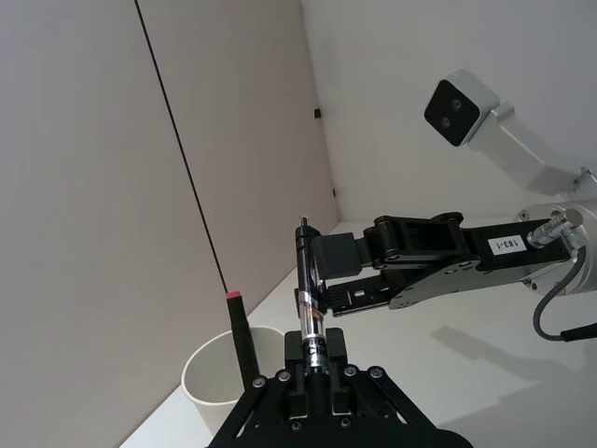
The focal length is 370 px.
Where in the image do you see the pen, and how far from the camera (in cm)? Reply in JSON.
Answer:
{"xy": [308, 309], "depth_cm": 16.9}

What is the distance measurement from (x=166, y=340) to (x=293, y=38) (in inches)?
22.04

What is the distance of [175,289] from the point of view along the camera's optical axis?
1.431 ft

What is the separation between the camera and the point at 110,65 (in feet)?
1.222

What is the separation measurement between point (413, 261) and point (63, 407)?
33.7cm

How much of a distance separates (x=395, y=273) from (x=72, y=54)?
35.1 cm

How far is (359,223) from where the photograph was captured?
81.1 cm

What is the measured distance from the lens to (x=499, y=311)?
1.460 feet

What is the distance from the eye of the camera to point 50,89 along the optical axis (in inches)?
12.65

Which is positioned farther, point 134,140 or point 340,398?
point 134,140

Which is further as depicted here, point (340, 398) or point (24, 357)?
point (24, 357)

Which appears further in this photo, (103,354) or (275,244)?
(275,244)

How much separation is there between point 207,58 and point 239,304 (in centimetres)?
34.7

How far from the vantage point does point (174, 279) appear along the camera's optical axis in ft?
1.428

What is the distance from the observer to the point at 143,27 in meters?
0.407

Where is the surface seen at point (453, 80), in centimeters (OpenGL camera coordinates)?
(11.3, 10.2, -26.9)

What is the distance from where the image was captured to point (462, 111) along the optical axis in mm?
273

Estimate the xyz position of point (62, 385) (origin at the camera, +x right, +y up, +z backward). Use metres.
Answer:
(-0.210, -0.148, -0.322)
